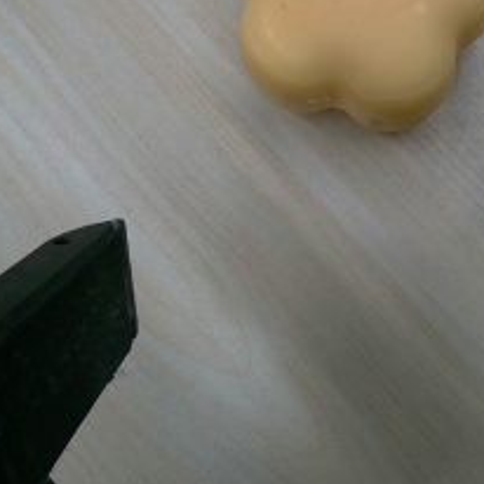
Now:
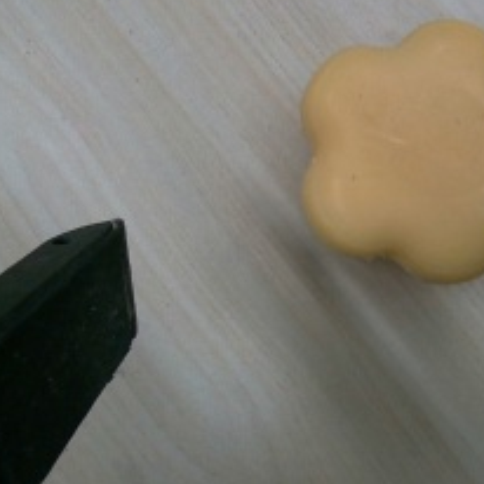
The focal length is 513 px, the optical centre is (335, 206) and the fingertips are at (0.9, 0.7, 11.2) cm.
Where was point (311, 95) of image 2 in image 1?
out of view
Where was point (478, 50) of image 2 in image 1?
out of view
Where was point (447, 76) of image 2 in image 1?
out of view
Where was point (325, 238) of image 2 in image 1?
[263, 76]
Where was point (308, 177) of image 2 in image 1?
[243, 19]
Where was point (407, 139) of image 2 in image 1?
out of view
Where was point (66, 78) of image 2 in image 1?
out of view
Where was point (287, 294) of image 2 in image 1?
[245, 167]
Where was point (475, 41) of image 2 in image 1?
out of view
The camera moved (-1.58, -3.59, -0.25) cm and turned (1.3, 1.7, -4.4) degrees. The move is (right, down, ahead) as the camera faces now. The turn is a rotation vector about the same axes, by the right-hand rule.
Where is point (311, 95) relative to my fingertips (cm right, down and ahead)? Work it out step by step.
Match in image 1: out of view, so can't triangulate
Estimated depth ~ 12.2 cm
Right of the camera = (x - centre x) * depth / focal length = (311 - 335) * 12.2 / 513 = -0.6 cm
Down from the camera = (y - centre y) * depth / focal length = (95 - 206) * 12.2 / 513 = -2.6 cm
Offset = (right, down, depth) - fingertips = (-0.6, -2.6, 12.2) - (0.9, 0.7, 11.2) = (-1.5, -3.3, 1.0) cm
Would closing now pinch that exact spot? no
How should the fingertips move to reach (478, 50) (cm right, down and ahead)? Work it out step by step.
Match in image 1: out of view, so can't triangulate
Estimated depth ~ 12.0 cm
Right of the camera = (x - centre x) * depth / focal length = (478 - 335) * 12.0 / 513 = 3.3 cm
Down from the camera = (y - centre y) * depth / focal length = (50 - 206) * 12.0 / 513 = -3.6 cm
Offset = (right, down, depth) - fingertips = (3.3, -3.6, 12.0) - (0.9, 0.7, 11.2) = (2.4, -4.3, 0.8) cm
Would closing now pinch that exact spot? no
